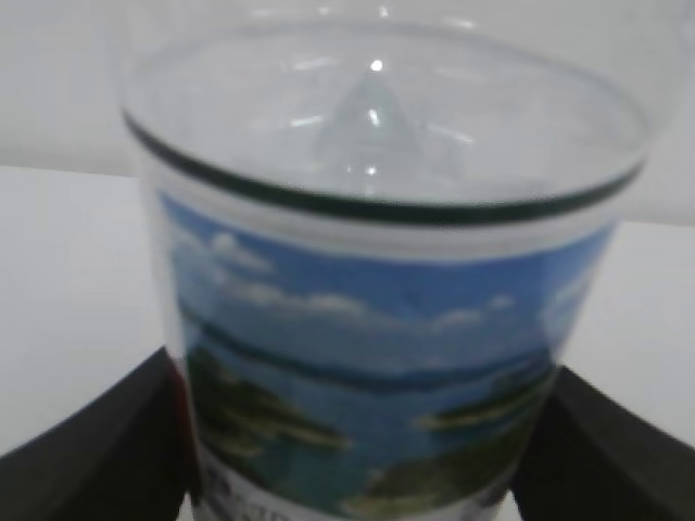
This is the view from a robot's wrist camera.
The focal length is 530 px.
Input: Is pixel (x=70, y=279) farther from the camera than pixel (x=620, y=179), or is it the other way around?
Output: pixel (x=620, y=179)
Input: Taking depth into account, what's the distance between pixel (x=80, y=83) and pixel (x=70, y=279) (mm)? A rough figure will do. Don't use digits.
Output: one hundred twenty millimetres
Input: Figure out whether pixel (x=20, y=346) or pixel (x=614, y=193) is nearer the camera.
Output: pixel (x=20, y=346)
